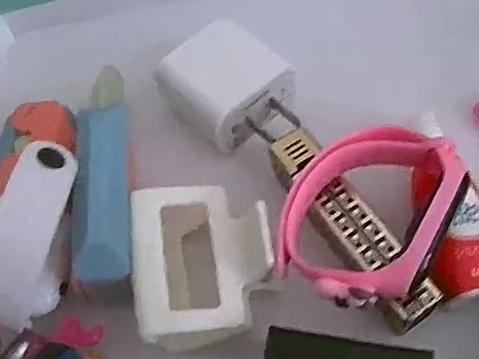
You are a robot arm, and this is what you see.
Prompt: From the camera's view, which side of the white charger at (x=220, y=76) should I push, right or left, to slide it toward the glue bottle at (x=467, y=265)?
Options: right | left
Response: left

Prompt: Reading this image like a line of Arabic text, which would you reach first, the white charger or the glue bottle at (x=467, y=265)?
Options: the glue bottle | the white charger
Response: the glue bottle

